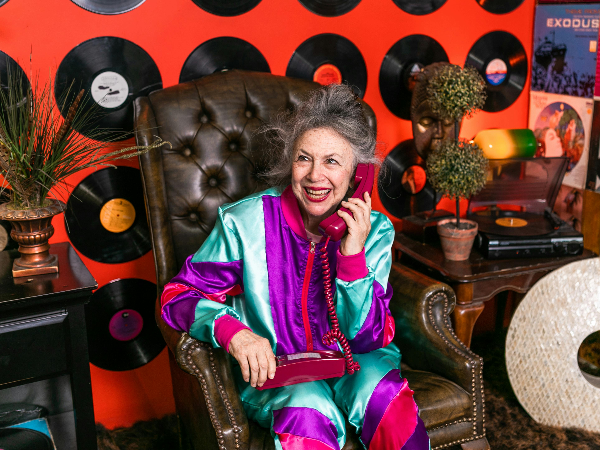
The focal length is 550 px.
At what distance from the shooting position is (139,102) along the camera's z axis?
1.94 meters

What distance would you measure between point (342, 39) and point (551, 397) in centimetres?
170

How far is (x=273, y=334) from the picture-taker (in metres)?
1.66

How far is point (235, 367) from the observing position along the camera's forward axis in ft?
5.67

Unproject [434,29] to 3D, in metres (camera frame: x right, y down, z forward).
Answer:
(0.63, -0.91, 2.57)

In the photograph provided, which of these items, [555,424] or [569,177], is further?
[569,177]

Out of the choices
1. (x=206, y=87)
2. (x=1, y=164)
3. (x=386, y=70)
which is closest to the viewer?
(x=1, y=164)

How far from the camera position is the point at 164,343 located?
239cm

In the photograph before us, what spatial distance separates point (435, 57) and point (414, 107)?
1.39 ft

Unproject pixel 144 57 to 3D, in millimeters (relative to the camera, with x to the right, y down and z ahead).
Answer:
(-585, -633, 2099)

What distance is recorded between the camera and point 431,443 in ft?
5.16

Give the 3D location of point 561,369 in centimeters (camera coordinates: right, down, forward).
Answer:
(100, 55, 209)

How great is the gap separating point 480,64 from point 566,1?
1.49 feet

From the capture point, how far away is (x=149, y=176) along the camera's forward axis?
1896 millimetres

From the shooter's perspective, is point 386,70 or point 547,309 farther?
point 386,70

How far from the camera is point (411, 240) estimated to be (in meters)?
2.40

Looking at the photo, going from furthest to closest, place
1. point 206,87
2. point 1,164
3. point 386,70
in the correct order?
point 386,70 → point 206,87 → point 1,164

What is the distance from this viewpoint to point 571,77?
2541mm

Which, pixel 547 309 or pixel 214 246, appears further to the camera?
pixel 547 309

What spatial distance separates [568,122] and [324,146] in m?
1.59

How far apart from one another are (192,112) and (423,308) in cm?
105

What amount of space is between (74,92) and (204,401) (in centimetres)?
123

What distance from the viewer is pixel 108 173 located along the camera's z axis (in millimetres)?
2138
